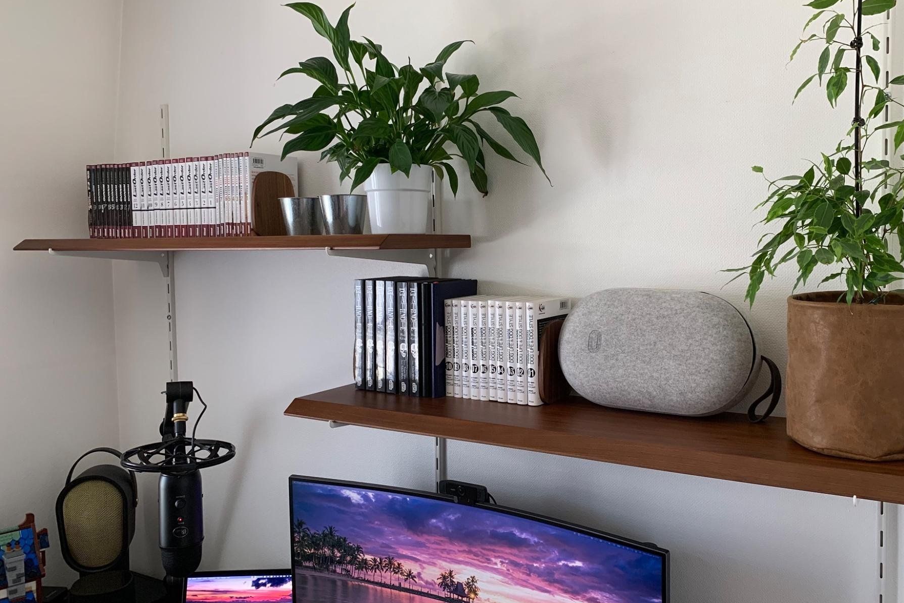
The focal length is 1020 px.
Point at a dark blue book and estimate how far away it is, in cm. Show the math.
Pixel: (438, 328)
Endpoints: (428, 396), (447, 278)
Size in pixels = sqrt((447 - 428)^2 + (396 - 278)^2) = 120 px
True size: about 22.4 cm
Distance from the camera = focal length * true size / size in pixels = 1020 * 22.4 / 120 = 190.4 cm
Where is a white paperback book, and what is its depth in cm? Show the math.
Pixel: (535, 335)
Endpoints: (526, 403), (548, 297)
Size in pixels = sqrt((548 - 526)^2 + (403 - 297)^2) = 108 px
True size: about 19.3 cm
Distance from the camera = focal length * true size / size in pixels = 1020 * 19.3 / 108 = 182.3 cm
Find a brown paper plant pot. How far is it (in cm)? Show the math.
Pixel: (865, 374)
Endpoints: (826, 291), (901, 457)
Size in pixels = sqrt((901 - 826)^2 + (457 - 291)^2) = 182 px
True size: about 26.2 cm
Distance from the camera = focal length * true size / size in pixels = 1020 * 26.2 / 182 = 146.8 cm
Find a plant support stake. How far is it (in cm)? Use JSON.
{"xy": [859, 96], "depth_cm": 150.3}
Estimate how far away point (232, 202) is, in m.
2.162
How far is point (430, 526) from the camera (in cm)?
195.2
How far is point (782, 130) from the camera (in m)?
1.744
